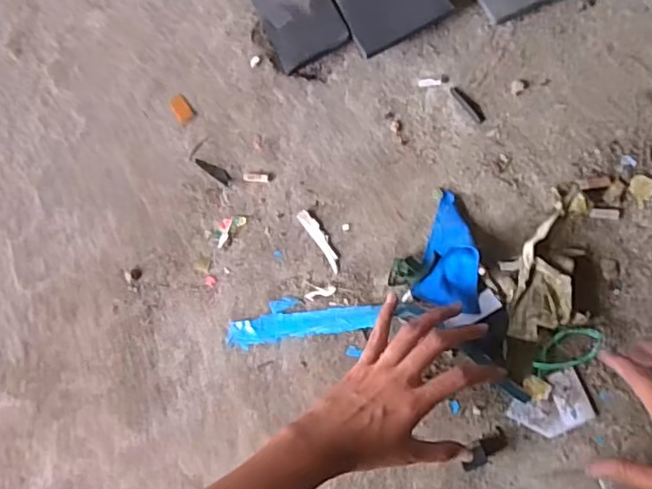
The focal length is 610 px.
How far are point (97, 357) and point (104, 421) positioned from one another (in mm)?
57

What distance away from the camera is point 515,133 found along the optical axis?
0.510m

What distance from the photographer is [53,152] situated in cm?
57.9

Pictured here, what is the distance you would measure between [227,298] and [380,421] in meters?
0.182

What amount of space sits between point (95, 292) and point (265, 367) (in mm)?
173

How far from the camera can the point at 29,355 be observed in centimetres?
55.2

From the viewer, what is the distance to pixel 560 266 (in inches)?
18.88

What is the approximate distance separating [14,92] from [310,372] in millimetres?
390

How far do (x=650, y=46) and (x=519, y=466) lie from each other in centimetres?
35.7

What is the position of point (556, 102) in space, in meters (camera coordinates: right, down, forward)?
(0.190, -0.116, 0.508)

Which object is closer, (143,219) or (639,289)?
(639,289)

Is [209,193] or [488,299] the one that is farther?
[209,193]

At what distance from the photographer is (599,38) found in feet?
1.678

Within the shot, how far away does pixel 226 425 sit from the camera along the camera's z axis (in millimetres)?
516

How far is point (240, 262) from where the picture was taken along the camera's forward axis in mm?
535

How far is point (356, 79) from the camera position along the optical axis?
545mm

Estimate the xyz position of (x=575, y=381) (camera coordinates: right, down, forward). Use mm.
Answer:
(199, 109, 475)

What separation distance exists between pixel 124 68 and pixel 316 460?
400mm

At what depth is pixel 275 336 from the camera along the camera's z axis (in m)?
0.518

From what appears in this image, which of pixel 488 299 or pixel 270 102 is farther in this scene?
pixel 270 102

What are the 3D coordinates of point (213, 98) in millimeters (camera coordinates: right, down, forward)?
(-103, -132, 563)
